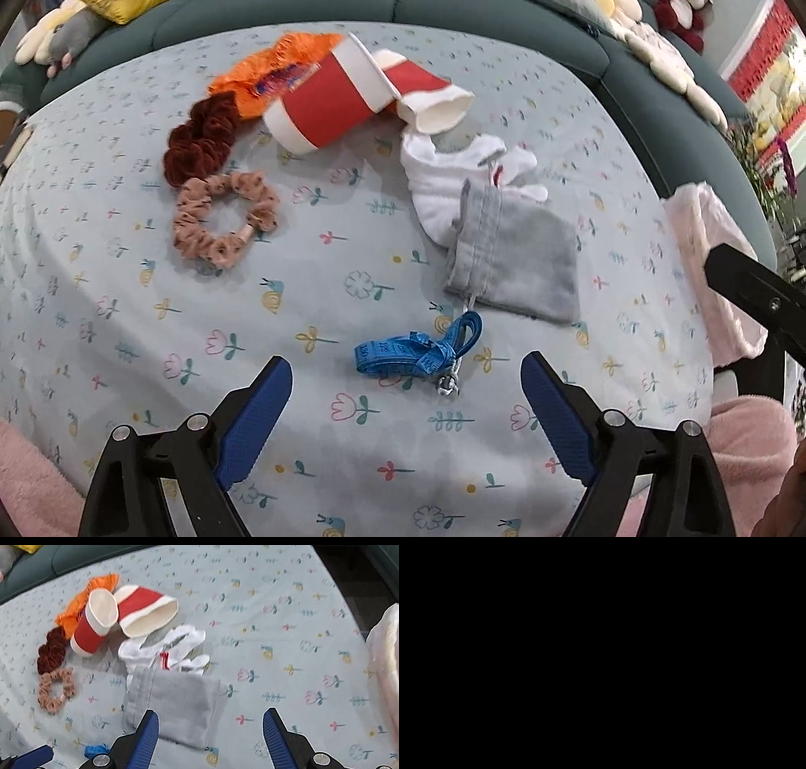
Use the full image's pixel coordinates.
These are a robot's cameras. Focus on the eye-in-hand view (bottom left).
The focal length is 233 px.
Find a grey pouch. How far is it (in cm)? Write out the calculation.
Position in the image: (176, 706)
Endpoints: (162, 736), (178, 672)
Apparent size = √((178 - 162)² + (736 - 672)²) = 66 px
Physical size ≈ 7.2 cm
Distance = focal length × physical size / apparent size = 233 × 7.2 / 66 = 25.4 cm
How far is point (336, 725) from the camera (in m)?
0.204
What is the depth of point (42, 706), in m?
0.264
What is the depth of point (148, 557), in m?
0.456
